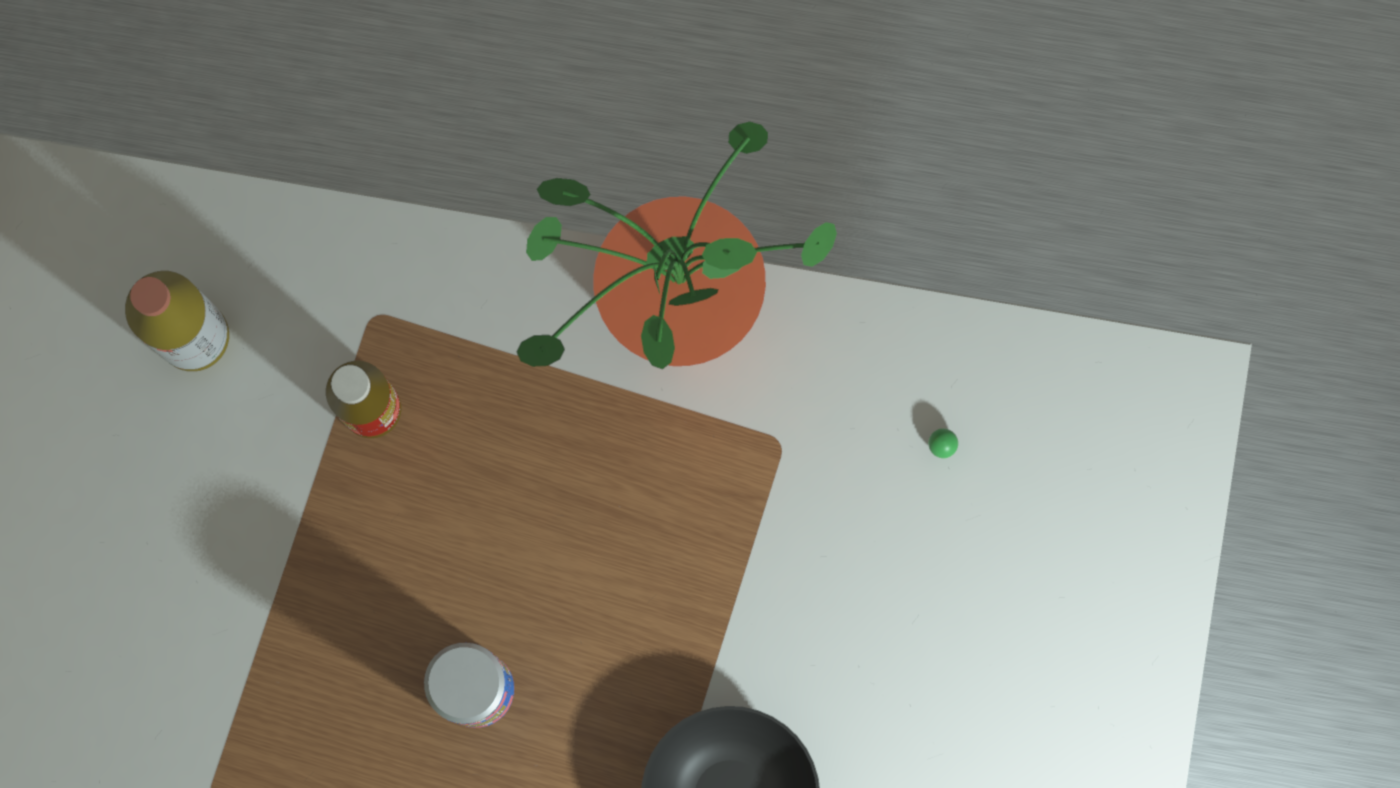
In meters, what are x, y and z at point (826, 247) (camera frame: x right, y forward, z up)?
(0.100, 2.345, 0.116)

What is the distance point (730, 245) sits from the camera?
2.23 metres

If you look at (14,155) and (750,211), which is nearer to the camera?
(14,155)

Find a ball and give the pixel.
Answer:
(943, 443)

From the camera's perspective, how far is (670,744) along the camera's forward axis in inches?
99.02

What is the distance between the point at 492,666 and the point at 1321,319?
1305 millimetres

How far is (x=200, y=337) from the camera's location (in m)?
2.50

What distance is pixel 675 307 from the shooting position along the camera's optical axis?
2474 millimetres

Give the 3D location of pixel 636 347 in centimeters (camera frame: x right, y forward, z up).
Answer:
(-5.3, 246.9, 3.9)

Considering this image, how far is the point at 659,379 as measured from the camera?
2596mm

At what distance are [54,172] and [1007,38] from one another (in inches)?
48.34

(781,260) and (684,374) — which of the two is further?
(781,260)

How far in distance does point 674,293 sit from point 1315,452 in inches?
44.43

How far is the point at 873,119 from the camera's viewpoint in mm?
3397

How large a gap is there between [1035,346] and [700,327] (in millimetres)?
319

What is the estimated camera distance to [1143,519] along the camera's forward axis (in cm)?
257.5

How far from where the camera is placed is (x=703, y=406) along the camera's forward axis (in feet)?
8.51
